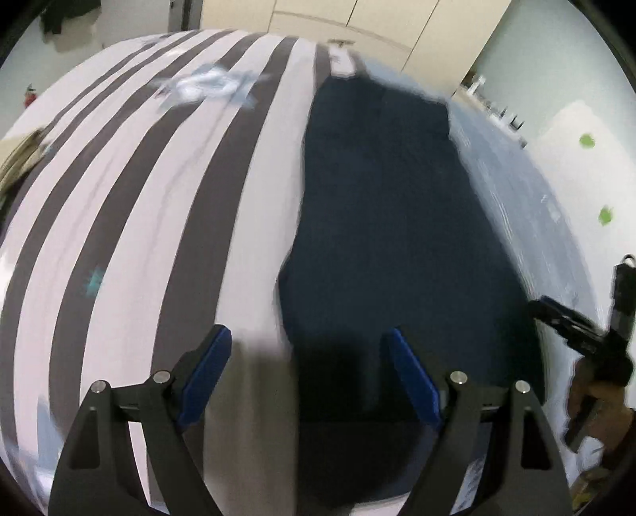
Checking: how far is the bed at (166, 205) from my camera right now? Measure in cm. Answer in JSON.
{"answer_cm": 15.2}
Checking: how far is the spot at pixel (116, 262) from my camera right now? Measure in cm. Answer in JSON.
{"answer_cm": 12.3}
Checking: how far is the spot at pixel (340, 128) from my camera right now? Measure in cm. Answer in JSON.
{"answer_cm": 24.5}
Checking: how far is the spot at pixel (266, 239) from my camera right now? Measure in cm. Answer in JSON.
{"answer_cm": 16.0}
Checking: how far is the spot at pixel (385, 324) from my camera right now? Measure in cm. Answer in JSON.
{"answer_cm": 14.8}
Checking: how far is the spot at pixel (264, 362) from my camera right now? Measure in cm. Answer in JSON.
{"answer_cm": 12.5}
